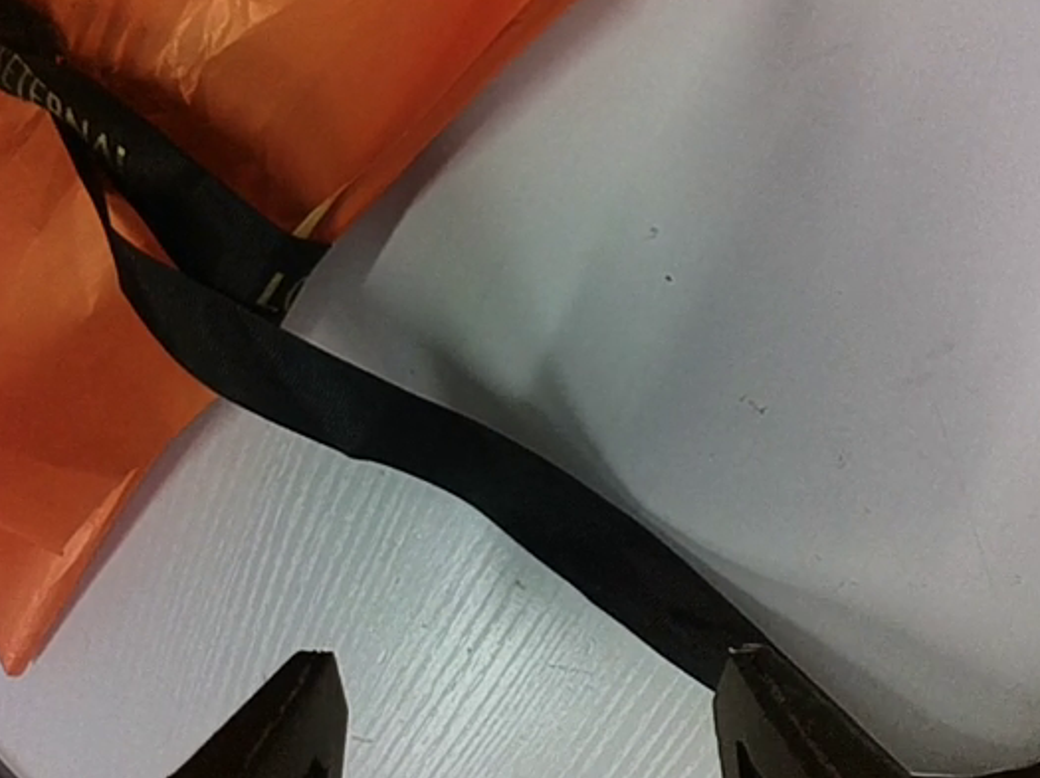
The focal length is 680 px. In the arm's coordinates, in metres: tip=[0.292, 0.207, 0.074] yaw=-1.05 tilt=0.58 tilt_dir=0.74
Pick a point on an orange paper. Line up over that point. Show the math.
Orange paper: pixel (302, 20)
Where the gripper would land: (580, 568)
Gap right in the picture ≈ -0.064 m
Gap up in the picture ≈ 0.138 m
Picture right, in the arm's axes = (cos(yaw), sin(yaw)) = (cos(-1.05), sin(-1.05)) = (0.498, -0.867)
Picture up, in the arm's axes = (-sin(yaw), cos(yaw)) = (0.867, 0.498)
Move = gap right × picture right + gap up × picture up = -0.064 × (0.498, -0.867) + 0.138 × (0.867, 0.498) = (0.088, 0.124) m
New position = tip + move = (0.292, 0.207) + (0.088, 0.124) = (0.380, 0.331) m
Distance to move = √(0.088² + 0.124²) = 0.152 m
Lined up before moving (within 0.02 m)? 0.152 ≥ 0.02, so no
